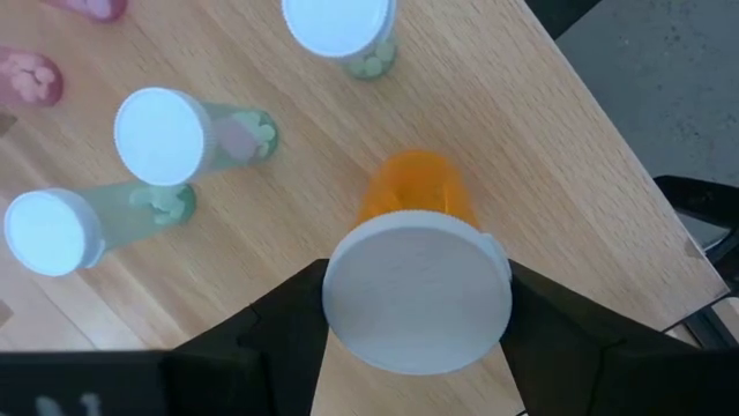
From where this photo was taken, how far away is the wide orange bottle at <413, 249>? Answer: That's 8.4cm.
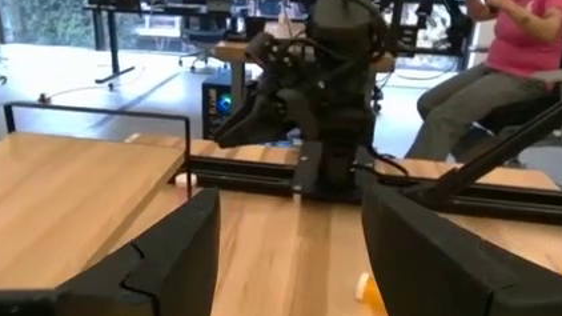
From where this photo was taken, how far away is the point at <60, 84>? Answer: That's 369.4cm.
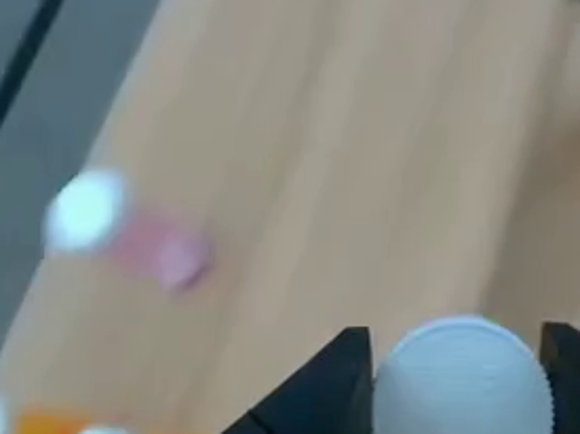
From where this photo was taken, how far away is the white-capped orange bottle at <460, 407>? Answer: That's 9.1cm.
